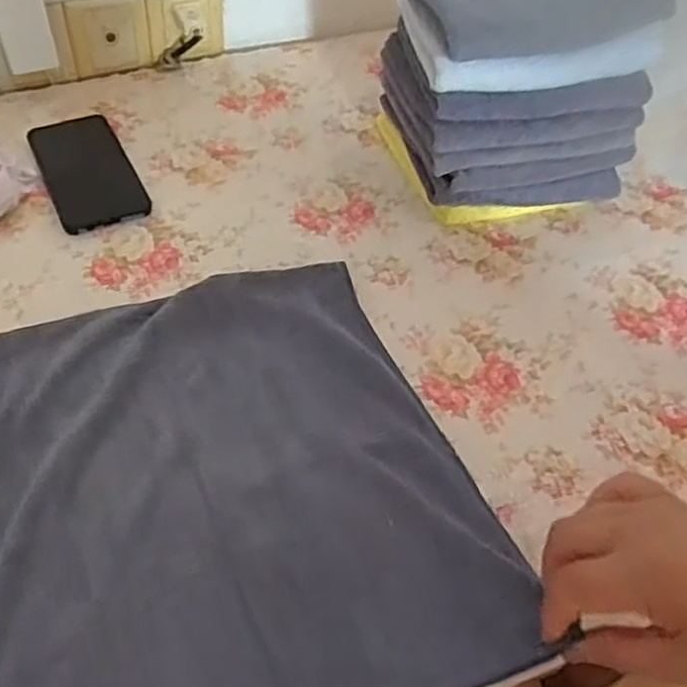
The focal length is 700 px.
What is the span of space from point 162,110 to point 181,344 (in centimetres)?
33.2

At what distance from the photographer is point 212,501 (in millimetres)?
436

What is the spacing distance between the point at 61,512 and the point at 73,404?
79mm

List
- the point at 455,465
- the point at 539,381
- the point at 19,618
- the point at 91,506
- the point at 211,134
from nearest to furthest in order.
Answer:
the point at 19,618
the point at 91,506
the point at 455,465
the point at 539,381
the point at 211,134

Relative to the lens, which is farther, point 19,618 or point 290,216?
point 290,216

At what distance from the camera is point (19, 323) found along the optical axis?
1.695 ft

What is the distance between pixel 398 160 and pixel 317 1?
0.882 feet

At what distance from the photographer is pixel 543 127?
1.934 feet

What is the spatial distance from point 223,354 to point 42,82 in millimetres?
445

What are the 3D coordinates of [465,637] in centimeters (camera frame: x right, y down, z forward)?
(6.6, 16.1, 39.9)

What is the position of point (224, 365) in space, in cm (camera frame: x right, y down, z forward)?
(-8.7, 1.6, 50.0)

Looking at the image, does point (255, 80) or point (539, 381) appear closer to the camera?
point (539, 381)

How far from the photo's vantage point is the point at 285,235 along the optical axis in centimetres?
61.0

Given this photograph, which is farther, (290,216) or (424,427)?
(290,216)

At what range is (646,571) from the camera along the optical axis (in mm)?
343

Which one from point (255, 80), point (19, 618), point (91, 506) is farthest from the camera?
point (255, 80)

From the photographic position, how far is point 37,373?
48.2 centimetres

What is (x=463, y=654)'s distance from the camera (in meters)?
0.393

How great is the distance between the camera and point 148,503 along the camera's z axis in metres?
0.431

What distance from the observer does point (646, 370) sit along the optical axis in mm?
553

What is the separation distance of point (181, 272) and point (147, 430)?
15.8 cm

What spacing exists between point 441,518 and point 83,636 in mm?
219

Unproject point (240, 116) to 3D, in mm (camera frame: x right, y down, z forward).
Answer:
(-109, -238, 719)
